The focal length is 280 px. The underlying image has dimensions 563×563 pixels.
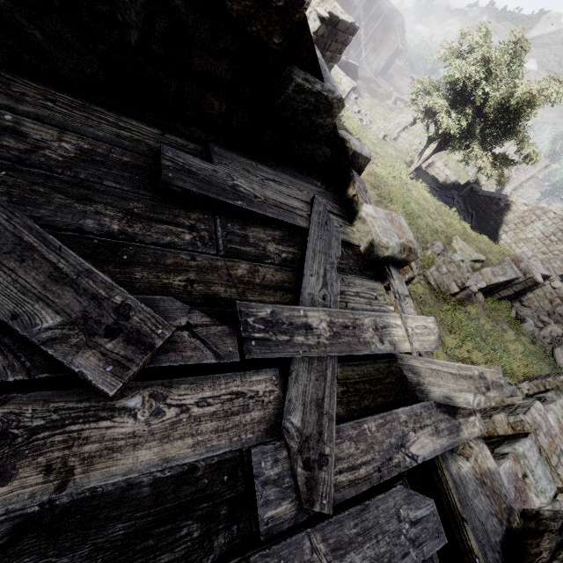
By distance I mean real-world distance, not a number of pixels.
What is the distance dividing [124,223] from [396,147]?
33241 mm

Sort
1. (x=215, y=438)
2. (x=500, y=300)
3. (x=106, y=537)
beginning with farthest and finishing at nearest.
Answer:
(x=500, y=300) → (x=215, y=438) → (x=106, y=537)

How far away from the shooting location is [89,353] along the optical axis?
1125mm

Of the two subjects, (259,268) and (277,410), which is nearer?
(277,410)

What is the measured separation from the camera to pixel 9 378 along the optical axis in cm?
104

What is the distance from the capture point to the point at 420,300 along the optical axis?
405 inches

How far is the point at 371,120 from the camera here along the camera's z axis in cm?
3069

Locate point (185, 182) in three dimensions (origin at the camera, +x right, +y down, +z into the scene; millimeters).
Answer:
(-668, -686, 1951)

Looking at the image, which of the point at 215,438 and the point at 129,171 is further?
the point at 129,171

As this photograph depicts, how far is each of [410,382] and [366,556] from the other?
1310 mm

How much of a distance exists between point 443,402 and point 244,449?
6.22ft

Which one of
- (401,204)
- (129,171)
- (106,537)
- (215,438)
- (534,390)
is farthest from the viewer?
(401,204)

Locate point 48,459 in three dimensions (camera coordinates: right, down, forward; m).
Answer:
(-0.86, 0.66, 1.04)

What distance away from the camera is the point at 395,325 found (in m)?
2.65

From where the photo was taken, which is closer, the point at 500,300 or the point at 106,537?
the point at 106,537

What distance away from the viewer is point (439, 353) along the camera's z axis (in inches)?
338

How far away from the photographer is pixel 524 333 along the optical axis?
13656 millimetres

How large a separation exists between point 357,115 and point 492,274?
856 inches

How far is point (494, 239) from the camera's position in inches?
1015

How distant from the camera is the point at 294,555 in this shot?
1.30 m

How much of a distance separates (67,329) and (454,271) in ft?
41.7

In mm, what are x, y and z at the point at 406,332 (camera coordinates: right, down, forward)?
(1214, 490, 2727)

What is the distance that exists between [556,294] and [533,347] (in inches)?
232
